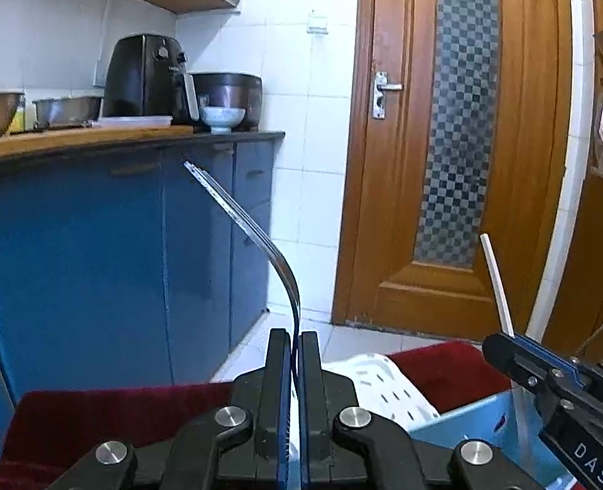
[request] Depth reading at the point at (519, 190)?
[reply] 134.1 centimeters
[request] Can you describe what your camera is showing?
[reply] My black gripper is holding a metal fork upright in a kitchen with blue cabinets, white tiled walls and a brown wooden door, with a dark red cloth and a white perforated item below.
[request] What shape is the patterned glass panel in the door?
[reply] It is a tall, narrow panel with a curved side.
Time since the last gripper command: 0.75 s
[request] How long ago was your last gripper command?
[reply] 0.75 s ago
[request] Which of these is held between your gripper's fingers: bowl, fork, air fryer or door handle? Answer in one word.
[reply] Fork
